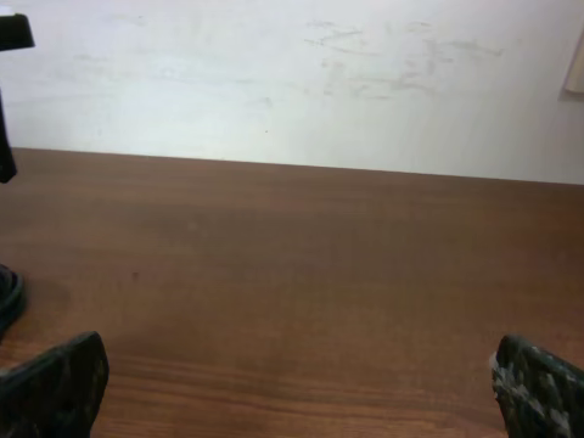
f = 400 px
> Depth-wise, which is further back, the point at [247, 29] or the point at [161, 398]?
point at [247, 29]
> how far away is the point at [413, 174] from the camera in this shot
[inches] Number only.
24.1
> The point at [184, 316] or the point at [433, 186], farther from camera?
point at [433, 186]
> What depth does the camera see the point at [561, 106] at, in inches? Number only.
21.3
> Is the camera more than 10 in away from the point at [234, 142]? Write 1 for yes and 0 for no.
1
> Using depth, how far is the point at [234, 142] from the point at [413, 174], in inches? Number only.
11.1
